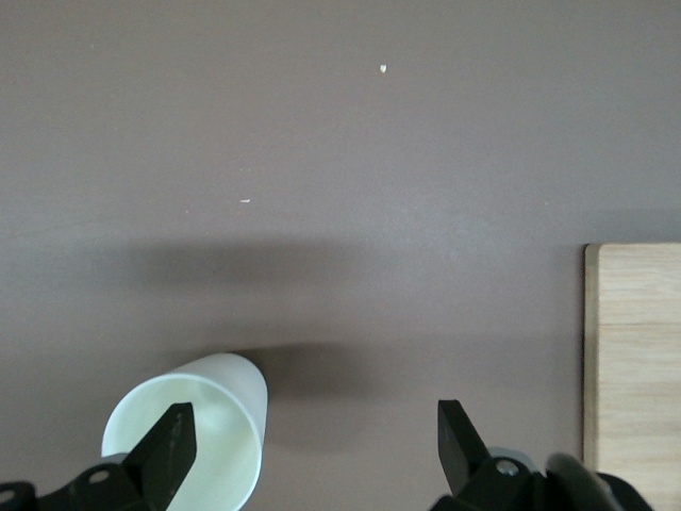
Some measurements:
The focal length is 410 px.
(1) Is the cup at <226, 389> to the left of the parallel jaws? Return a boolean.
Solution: True
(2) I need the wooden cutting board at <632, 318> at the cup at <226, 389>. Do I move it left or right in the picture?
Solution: Left
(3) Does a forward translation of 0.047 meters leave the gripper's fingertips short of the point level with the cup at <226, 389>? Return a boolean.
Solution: False
